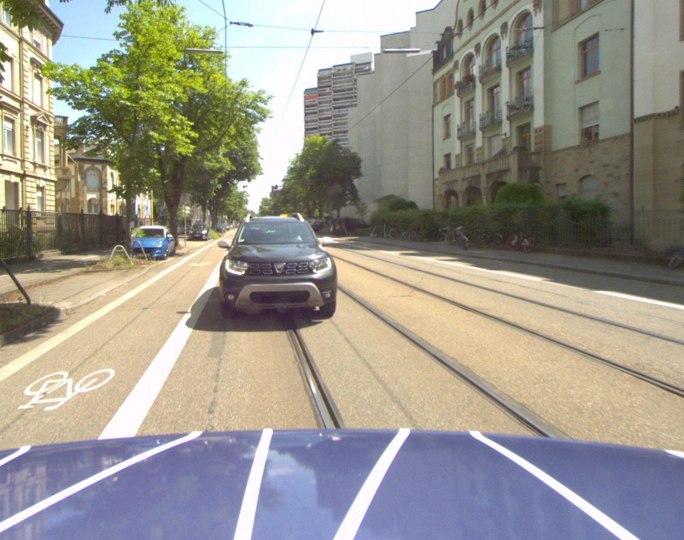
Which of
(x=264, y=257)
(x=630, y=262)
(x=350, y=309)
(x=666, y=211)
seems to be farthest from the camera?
(x=666, y=211)

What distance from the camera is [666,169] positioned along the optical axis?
772 inches

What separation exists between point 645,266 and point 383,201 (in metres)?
37.5

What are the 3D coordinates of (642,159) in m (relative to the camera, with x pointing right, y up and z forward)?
(12.85, 5.04, 20.19)

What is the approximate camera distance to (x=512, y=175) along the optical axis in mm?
25813

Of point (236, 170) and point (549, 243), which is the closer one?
point (549, 243)

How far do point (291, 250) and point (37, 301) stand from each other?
5805 mm

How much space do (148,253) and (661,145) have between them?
72.9ft

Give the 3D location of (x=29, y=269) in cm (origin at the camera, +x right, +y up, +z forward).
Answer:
(-1064, -6, 1210)

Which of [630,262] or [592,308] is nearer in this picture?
[592,308]

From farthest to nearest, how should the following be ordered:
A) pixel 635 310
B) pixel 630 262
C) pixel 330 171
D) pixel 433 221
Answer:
pixel 330 171 → pixel 433 221 → pixel 630 262 → pixel 635 310

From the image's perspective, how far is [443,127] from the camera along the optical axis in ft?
123

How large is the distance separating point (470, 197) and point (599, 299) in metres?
25.4

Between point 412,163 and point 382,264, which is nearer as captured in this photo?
point 382,264

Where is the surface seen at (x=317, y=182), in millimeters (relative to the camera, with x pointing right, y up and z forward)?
(-3825, 12046, 54740)

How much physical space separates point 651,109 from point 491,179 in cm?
899

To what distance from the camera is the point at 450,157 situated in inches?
1484

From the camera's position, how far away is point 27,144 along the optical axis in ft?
71.7

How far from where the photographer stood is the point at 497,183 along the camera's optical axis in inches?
1081

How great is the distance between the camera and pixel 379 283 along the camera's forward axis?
422 inches

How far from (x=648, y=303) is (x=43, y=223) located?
19.0 metres

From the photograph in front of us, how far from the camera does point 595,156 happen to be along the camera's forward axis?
22723 mm

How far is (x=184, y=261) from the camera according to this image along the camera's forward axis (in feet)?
55.3
